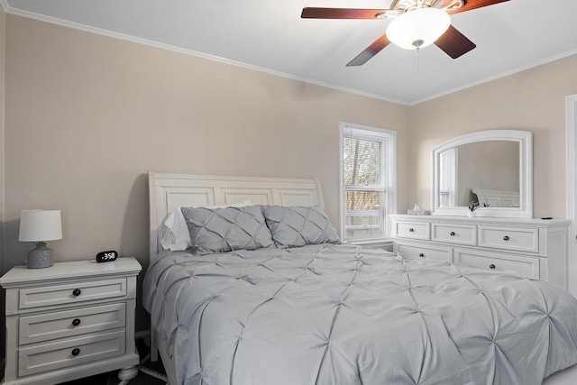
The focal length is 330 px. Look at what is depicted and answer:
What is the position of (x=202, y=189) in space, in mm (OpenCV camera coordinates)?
(-757, -24, 2867)

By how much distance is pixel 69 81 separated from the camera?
8.12 ft

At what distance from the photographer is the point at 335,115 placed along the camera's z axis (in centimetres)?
381

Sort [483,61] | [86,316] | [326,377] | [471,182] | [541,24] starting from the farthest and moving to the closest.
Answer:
[471,182]
[483,61]
[541,24]
[86,316]
[326,377]

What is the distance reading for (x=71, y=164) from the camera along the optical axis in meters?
2.46

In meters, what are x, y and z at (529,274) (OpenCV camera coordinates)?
(2.08, 0.71, 2.81)

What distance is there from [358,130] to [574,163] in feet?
6.89

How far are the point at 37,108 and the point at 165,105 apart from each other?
0.90m

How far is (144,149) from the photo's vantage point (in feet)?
8.97

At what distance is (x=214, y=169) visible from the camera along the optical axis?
3.04m

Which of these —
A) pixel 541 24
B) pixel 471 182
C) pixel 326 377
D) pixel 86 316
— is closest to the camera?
pixel 326 377

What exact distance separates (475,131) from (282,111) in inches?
86.0

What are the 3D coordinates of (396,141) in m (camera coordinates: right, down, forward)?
(1.43, -0.68, 4.32)

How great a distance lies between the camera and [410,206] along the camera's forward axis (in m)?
4.40

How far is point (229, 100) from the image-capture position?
10.3 ft

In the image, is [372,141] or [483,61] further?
[372,141]

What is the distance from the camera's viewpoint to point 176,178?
2.77 metres

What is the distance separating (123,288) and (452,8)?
8.48 ft

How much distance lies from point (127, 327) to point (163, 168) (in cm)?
129

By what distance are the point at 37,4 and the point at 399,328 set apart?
9.70 ft

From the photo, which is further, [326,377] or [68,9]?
[68,9]

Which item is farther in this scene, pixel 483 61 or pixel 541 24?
pixel 483 61

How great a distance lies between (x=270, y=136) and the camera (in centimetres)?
336
